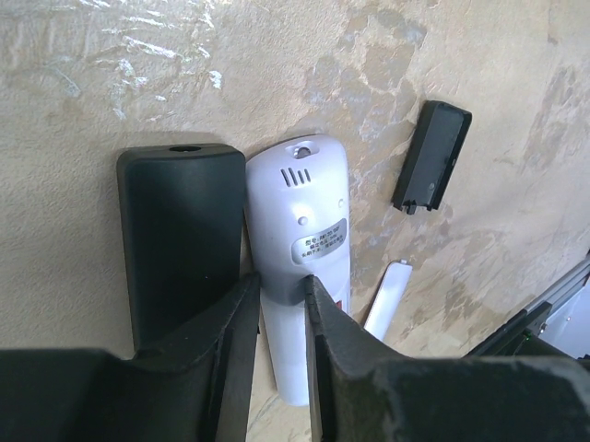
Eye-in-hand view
Depth estimate for the surface at x=273, y=259, please. Give it in centimetres. Leave out the unit.
Answer: 13.6
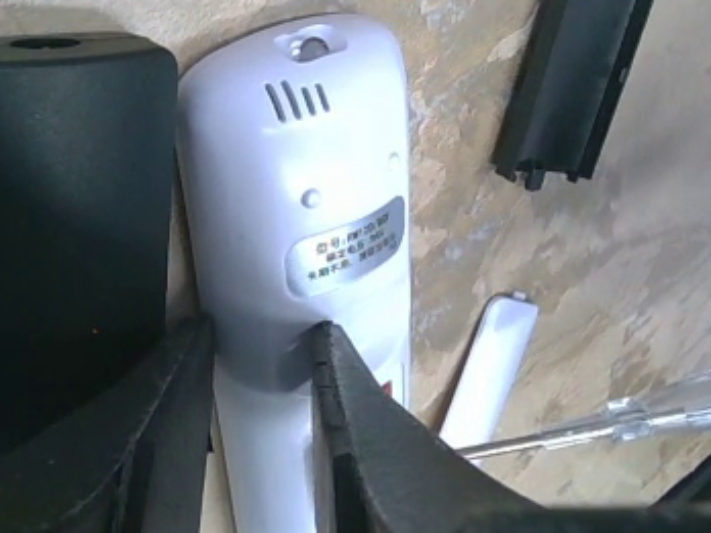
Depth estimate for the surface at x=223, y=260, please. Give it in centimetres. Leave out the unit.
Answer: 13.3
